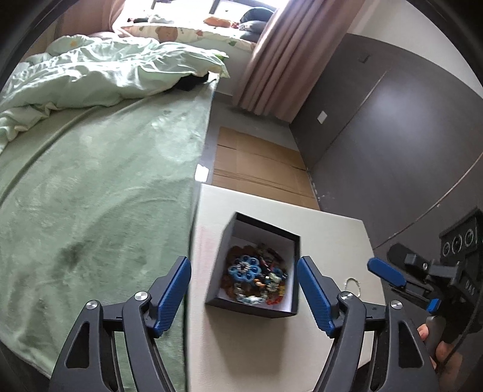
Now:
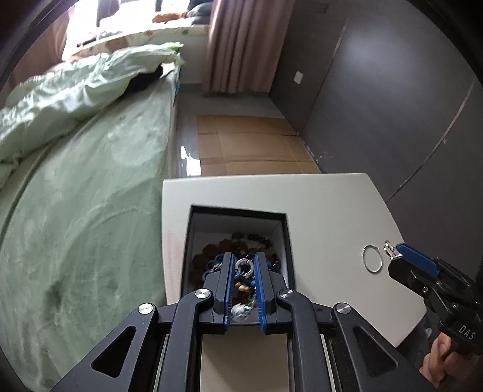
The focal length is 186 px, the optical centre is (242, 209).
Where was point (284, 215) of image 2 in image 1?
[299, 237]
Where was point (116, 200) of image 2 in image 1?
[157, 187]
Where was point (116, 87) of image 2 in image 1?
[167, 79]
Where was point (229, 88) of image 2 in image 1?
[256, 109]
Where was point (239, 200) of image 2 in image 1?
[261, 217]
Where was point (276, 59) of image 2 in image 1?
[306, 94]
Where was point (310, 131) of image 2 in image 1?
[320, 170]
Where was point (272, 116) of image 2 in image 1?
[288, 147]
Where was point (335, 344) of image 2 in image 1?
on the gripper
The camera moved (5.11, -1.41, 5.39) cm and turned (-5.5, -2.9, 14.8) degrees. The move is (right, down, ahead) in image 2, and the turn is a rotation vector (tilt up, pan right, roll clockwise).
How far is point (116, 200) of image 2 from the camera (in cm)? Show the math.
In image 1: (157, 187)
Lens distortion: too large to triangulate
Depth by eye ≈ 22.4 cm
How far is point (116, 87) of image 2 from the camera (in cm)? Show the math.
In image 1: (167, 79)
Lens distortion: too large to triangulate
Depth by eye ≈ 34.8 cm
